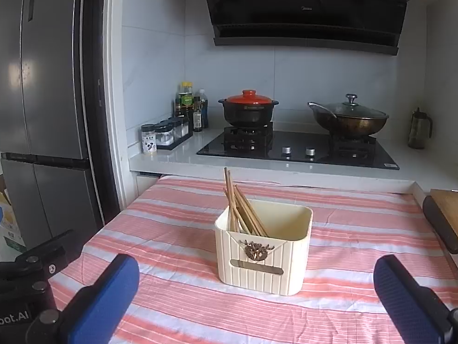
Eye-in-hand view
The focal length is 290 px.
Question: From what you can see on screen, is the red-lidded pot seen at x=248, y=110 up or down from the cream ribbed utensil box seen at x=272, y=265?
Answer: up

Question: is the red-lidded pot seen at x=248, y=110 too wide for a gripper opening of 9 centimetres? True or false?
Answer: true

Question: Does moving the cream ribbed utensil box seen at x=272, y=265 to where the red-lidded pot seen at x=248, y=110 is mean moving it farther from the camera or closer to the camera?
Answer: farther

